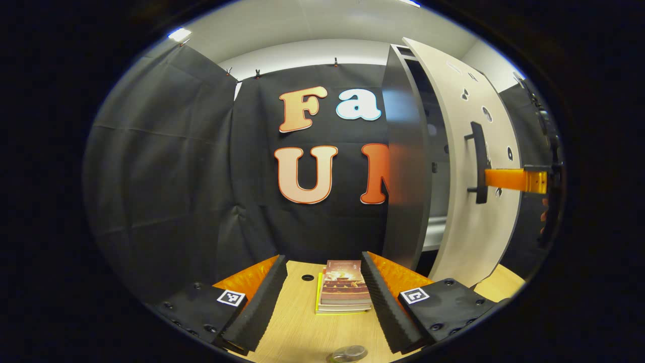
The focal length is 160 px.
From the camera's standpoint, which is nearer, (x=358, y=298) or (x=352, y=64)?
(x=358, y=298)

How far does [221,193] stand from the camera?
2.314 feet

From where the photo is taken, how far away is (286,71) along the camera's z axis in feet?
2.679

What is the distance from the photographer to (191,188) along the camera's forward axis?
532mm

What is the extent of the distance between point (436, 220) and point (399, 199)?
174mm

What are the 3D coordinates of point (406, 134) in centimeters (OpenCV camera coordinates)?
(22.7, -14.9, 37.5)

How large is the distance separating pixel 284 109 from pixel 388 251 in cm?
91.9

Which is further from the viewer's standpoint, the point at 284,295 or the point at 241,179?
the point at 241,179

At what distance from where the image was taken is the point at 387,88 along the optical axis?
484 mm

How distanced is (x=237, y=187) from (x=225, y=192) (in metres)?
0.075

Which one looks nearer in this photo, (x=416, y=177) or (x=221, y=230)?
(x=416, y=177)

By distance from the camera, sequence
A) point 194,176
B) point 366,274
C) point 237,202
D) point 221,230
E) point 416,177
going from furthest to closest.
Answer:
point 237,202, point 221,230, point 194,176, point 416,177, point 366,274

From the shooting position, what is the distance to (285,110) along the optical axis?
2.567 feet

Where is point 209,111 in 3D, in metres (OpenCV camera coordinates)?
(-0.589, -0.421, 0.605)

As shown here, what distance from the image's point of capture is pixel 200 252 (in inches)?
19.91

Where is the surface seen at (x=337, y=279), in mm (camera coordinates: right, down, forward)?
(51, 364, 442)

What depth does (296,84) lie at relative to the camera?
2.604 feet

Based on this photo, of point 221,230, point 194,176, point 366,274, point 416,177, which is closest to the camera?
point 366,274

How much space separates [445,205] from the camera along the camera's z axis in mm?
502

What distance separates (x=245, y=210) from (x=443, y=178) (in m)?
0.951

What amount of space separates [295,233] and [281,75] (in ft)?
3.650

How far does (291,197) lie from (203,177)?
0.452m

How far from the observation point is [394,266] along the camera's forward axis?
0.103 meters
